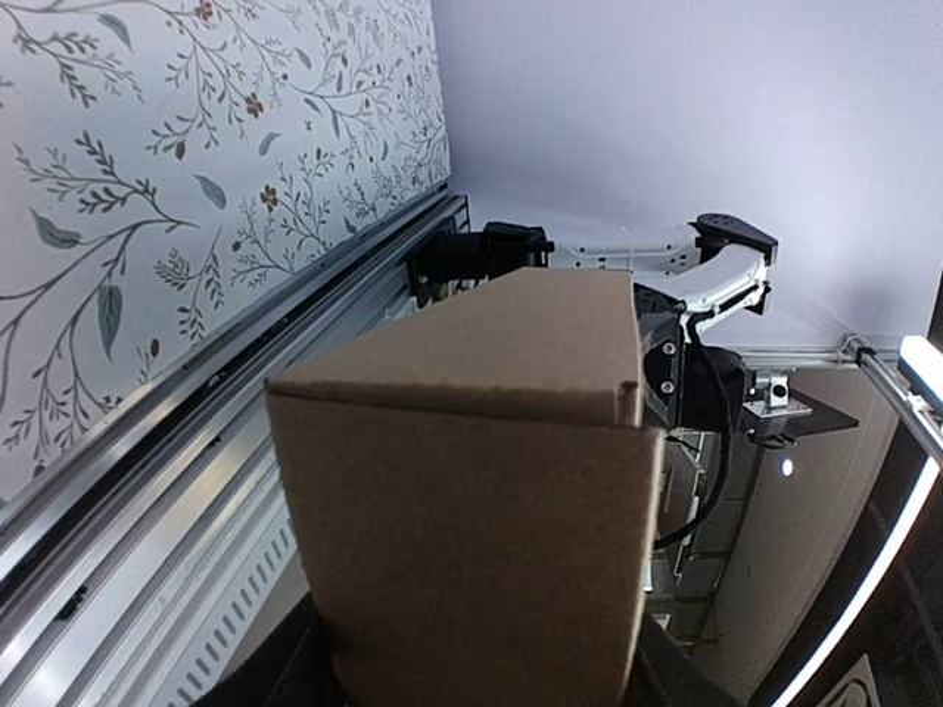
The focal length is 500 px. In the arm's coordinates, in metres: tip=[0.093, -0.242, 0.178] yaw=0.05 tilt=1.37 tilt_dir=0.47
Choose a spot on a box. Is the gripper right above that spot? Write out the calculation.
Box: pixel (472, 486)
Where the gripper would land: (11, 481)
Gap right in the image ~ -0.032 m (as if seen from straight overhead; perspective puts the point's pixel right of the landing spot)
Gap up in the image ~ 0.036 m
Image right, in the arm's axes = (cos(yaw), sin(yaw)) = (cos(0.05), sin(0.05)) = (0.999, 0.050)
Image up, in the arm's axes = (-sin(yaw), cos(yaw)) = (-0.050, 0.999)
Move = gap right * image right + gap up * image up = -0.032 * (0.999, 0.050) + 0.036 * (-0.050, 0.999) = (-0.034, 0.034) m
New position = tip + move = (0.093, -0.242) + (-0.034, 0.034) = (0.059, -0.208) m
Length of the move = sqrt((-0.034)**2 + 0.034**2) = 0.048 m
Lined up (within 0.02 m)? 0.048 >= 0.02, so no
